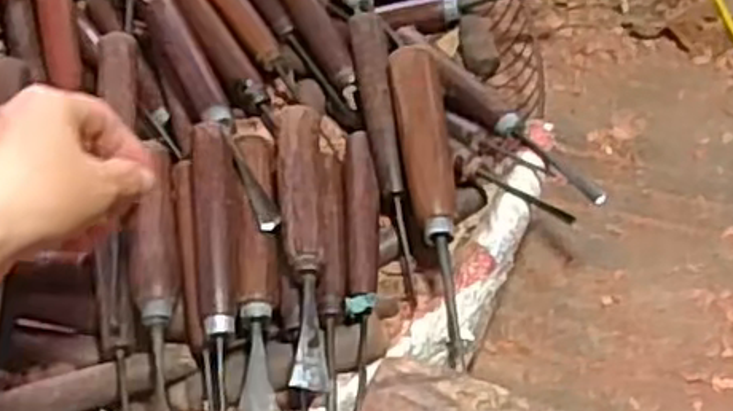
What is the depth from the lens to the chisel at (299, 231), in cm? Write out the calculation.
Edge pixels: (297, 104), (306, 391)
Actual span parallel to the image plane ≈ 15.1 cm
Span in the image = √((306 − 297)² + (391 − 104)²) = 287 px
Focal length ≈ 980 px
Depth = focal length × actual span ÷ span in the image = 980 × 15.1 ÷ 287 = 51.6 cm
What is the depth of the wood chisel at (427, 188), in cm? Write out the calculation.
Edge pixels: (409, 44), (458, 370)
Actual span parallel to the image plane ≈ 17.9 cm
Span in the image = √((458 − 409)² + (370 − 44)²) = 330 px
Depth = focal length × actual span ÷ span in the image = 980 × 17.9 ÷ 330 = 53.2 cm
